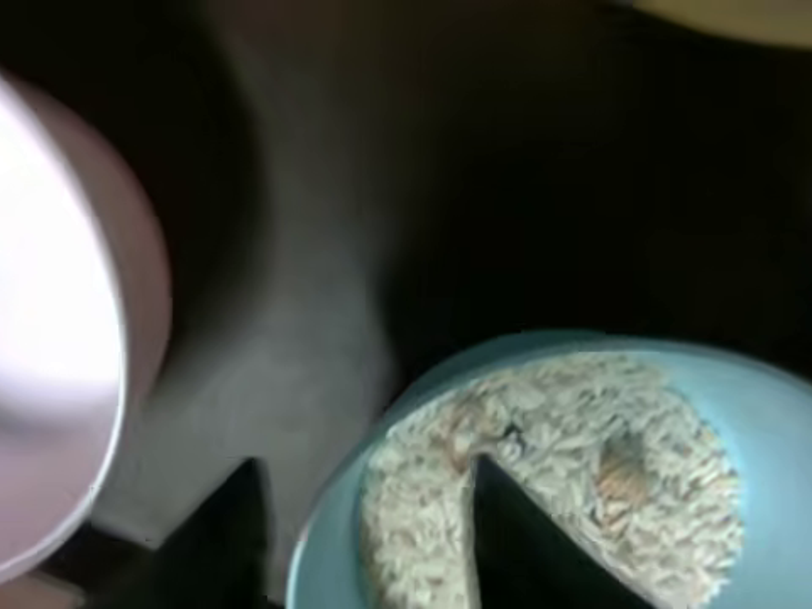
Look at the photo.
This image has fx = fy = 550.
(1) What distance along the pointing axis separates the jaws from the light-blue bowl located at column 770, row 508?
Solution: ~1.7 cm
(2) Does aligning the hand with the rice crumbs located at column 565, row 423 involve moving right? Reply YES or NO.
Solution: YES
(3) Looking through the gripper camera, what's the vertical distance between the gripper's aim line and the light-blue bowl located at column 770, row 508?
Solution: 1.8 cm down
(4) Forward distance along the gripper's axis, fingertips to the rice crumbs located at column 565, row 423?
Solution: ~3.8 cm
